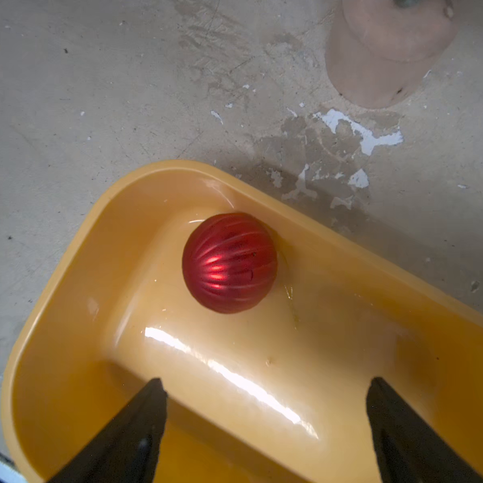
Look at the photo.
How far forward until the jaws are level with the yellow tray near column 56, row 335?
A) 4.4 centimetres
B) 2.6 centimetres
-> A
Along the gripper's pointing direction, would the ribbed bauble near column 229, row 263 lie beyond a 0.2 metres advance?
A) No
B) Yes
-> A
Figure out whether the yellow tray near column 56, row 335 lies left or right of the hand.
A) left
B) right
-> A
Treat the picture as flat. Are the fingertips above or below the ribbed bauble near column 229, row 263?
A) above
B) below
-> B
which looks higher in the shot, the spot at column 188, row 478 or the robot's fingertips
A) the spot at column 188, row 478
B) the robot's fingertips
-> B
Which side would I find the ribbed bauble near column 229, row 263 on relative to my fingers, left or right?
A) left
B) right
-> A
